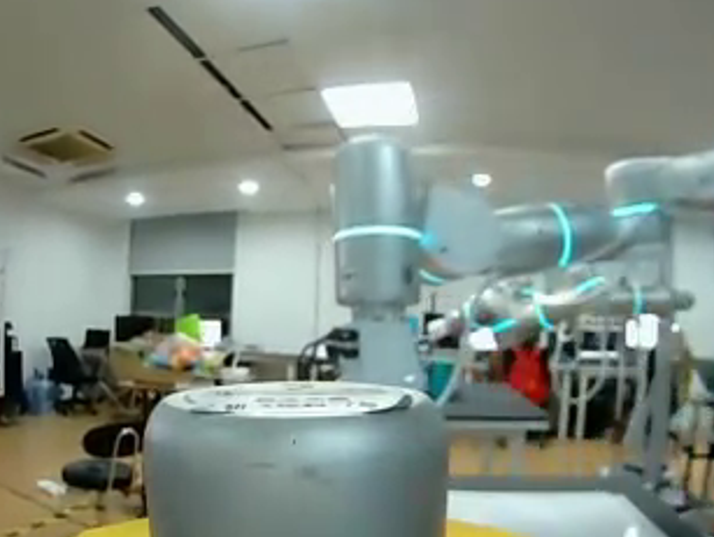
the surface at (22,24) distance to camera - 201 cm
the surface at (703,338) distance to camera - 456 cm
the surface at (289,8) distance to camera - 229 cm
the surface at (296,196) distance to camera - 521 cm
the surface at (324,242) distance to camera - 533 cm
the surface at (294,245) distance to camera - 536 cm
